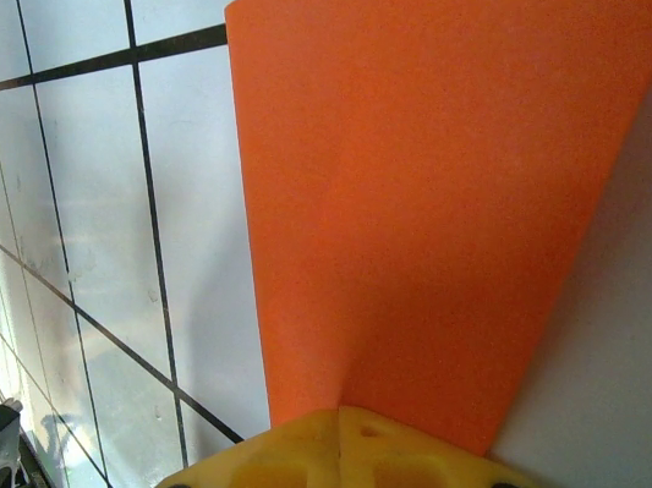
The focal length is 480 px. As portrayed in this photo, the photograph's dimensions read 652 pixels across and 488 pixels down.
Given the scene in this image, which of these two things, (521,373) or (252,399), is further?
(252,399)

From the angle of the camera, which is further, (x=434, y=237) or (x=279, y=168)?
(x=279, y=168)

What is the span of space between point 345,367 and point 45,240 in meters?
0.21

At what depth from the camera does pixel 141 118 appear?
0.13 meters

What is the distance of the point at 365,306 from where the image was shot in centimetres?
8.1

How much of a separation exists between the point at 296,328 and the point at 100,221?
4.35 inches

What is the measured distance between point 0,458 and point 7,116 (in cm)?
19.0

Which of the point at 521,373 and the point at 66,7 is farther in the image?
the point at 66,7

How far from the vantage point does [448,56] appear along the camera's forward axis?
0.06m

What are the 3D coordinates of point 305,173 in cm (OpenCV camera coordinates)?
(-0.4, -1.2, 8.5)

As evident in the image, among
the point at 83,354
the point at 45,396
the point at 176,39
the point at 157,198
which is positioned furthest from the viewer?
the point at 45,396

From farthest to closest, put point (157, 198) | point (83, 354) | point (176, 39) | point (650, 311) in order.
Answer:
point (83, 354) > point (157, 198) > point (176, 39) > point (650, 311)

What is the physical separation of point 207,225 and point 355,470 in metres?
0.07

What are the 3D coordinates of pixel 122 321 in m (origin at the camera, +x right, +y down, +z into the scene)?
(-0.075, 0.028, 0.178)

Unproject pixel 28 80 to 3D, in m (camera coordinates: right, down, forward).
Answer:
(-0.123, -0.068, 0.201)

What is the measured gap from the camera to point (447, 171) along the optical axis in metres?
0.07

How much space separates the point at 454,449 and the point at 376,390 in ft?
0.05

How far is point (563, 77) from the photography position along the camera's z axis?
0.05 metres

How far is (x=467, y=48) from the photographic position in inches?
2.34

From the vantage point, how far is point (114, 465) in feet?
0.76

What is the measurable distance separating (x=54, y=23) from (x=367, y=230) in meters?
0.15

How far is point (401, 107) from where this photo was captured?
6.8 cm

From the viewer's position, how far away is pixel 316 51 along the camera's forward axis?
7.8 centimetres
